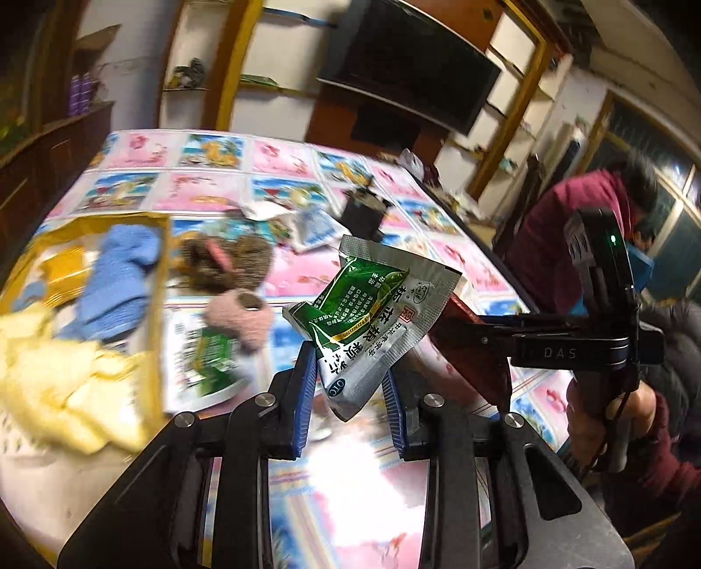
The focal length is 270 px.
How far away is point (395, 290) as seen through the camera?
0.116 metres

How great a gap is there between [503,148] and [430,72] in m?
1.093

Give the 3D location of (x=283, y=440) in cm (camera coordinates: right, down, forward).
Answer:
(-1.8, 4.3, 6.5)

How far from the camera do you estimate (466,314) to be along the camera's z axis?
19.4cm

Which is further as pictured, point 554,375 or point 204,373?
point 554,375

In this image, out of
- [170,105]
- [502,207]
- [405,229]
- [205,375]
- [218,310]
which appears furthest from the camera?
[502,207]

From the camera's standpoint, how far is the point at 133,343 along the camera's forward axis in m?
0.157

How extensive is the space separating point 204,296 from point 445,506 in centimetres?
23.5

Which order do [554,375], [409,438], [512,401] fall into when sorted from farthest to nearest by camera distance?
[554,375]
[512,401]
[409,438]

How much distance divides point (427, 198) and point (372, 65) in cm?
113.8

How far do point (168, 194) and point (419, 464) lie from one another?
0.428 m

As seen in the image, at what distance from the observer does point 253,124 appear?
1.301m

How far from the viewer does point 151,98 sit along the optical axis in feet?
3.006

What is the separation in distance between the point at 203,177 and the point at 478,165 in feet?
7.889

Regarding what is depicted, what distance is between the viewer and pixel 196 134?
1.391 feet

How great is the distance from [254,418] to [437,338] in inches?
6.50

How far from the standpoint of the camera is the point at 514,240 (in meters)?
0.780

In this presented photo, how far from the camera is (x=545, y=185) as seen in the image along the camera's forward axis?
2020 mm

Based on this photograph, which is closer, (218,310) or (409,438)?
(409,438)

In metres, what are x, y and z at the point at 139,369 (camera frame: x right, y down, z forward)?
(-0.122, 0.049, 0.119)

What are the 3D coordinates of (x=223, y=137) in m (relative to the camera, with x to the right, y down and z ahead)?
(-0.255, -0.307, 0.452)

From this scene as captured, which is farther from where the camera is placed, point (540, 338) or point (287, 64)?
point (287, 64)

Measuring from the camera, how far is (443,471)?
50 mm
